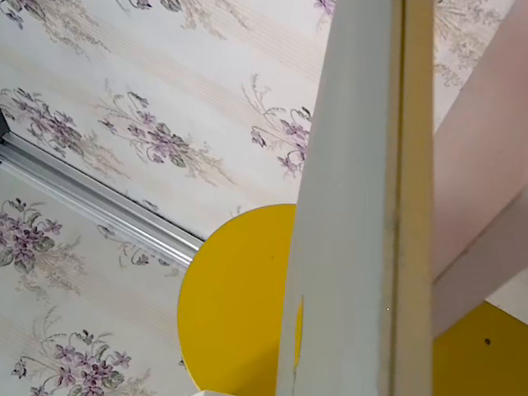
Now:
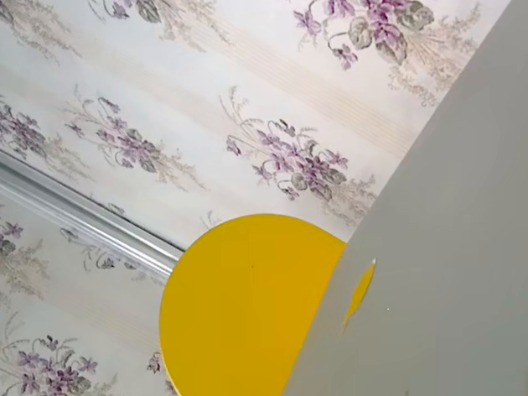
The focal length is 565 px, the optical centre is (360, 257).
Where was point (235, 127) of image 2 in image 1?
[258, 118]
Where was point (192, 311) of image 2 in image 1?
[210, 301]
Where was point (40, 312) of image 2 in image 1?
[76, 307]
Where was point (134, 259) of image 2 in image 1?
[167, 255]
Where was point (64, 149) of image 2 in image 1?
[99, 146]
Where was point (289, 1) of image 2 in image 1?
out of view
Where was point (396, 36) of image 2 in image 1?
hidden
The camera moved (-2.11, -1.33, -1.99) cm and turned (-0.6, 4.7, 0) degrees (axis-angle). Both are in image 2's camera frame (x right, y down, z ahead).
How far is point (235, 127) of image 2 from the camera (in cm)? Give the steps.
Same point in image 1: (258, 118)
Lens distortion: small, but non-square pixels can throw off triangulation
Depth by eye ≈ 58.3 cm
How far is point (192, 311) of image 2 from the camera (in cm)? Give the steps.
Same point in image 1: (210, 301)
Lens distortion: small
Without the rotation = (210, 301) rotated by (0.6, -4.7, 0) degrees = (159, 296)
Parallax in x = 159 − 192 = -33 px
Pixels from centre = 159 − 360 = -201 px
Depth = (focal length × move right − pixels from centre × move ahead) / parallax = (565 × (-2.11) − (-201) × (-1.99)) / (-33) = (-1192.15 − 399.99) / (-33) = -1592.14 / (-33) = 48.2 cm
